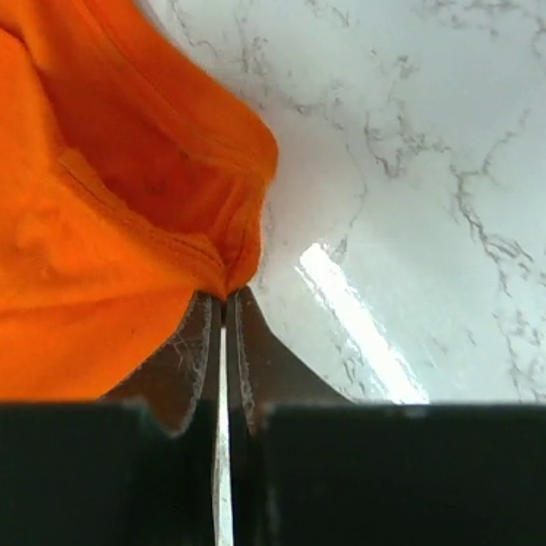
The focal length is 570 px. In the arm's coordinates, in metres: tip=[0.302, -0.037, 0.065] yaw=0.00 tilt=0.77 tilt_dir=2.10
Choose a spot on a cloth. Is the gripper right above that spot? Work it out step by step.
Cloth: at (9, 180)
Where the gripper would land: (297, 247)
Gap right in the picture ≈ -0.122 m
Gap up in the picture ≈ 0.017 m
Picture right, in the arm's axes = (cos(yaw), sin(yaw)) = (cos(0.00), sin(0.00)) = (1.000, 0.000)
Picture up, in the arm's axes = (-sin(yaw), cos(yaw)) = (0.000, 1.000)
Move = gap right × picture right + gap up × picture up = -0.122 × (1.000, 0.000) + 0.017 × (0.000, 1.000) = (-0.122, 0.017) m
New position = tip + move = (0.302, -0.037) + (-0.122, 0.017) = (0.180, -0.020) m
Length of the move = √((-0.122)² + 0.017²) = 0.123 m
Lined up (within 0.02 m)? 0.123 ≥ 0.02, so no
